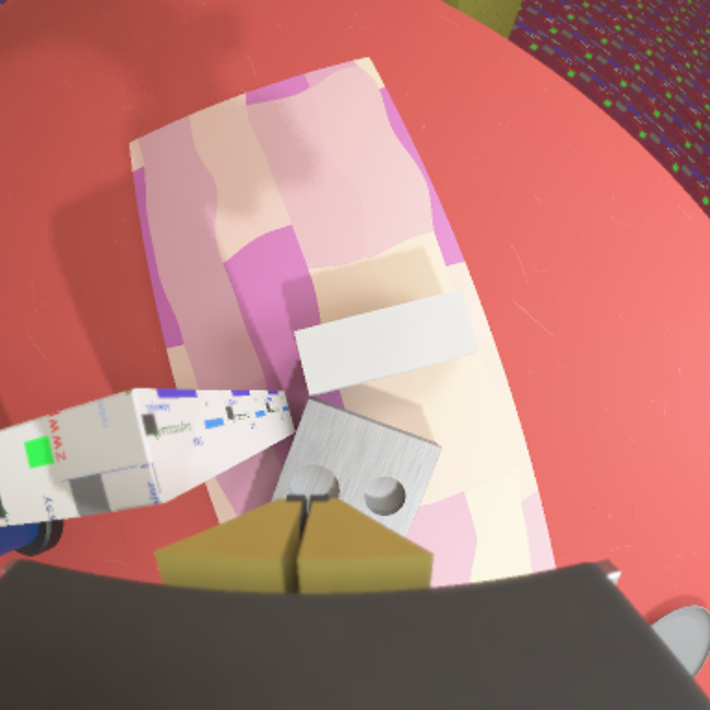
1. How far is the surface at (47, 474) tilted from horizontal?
About 0°
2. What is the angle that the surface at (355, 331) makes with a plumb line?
About 90°
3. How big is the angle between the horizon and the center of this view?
About 85°
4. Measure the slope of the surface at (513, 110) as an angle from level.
About 0°
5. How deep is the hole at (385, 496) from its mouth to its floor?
About 0.013 meters
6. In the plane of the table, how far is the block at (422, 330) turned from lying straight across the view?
About 14°
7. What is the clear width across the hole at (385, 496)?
About 0.027 meters
